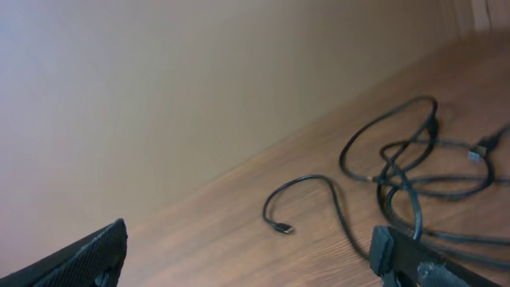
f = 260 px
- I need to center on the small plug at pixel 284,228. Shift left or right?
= right
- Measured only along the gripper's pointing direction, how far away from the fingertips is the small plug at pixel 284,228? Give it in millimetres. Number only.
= 217
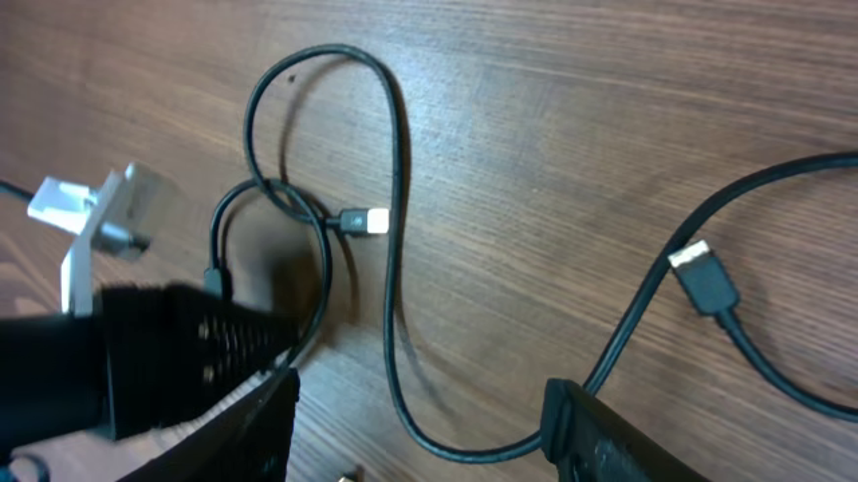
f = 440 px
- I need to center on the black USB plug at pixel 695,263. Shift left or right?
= right
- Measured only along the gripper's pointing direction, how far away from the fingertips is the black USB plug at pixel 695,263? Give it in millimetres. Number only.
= 66
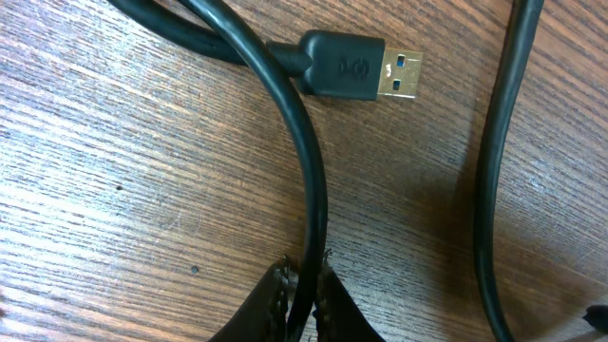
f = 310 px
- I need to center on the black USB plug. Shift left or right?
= right
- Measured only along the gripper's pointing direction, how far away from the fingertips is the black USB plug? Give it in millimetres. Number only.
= 9
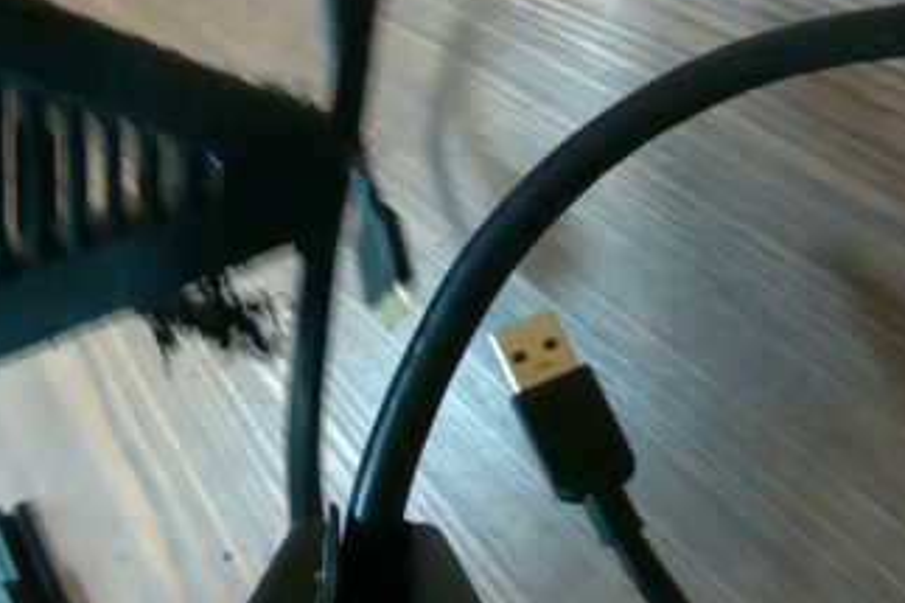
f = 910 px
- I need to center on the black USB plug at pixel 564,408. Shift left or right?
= right
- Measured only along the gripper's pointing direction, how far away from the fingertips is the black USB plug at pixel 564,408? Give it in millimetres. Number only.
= 28
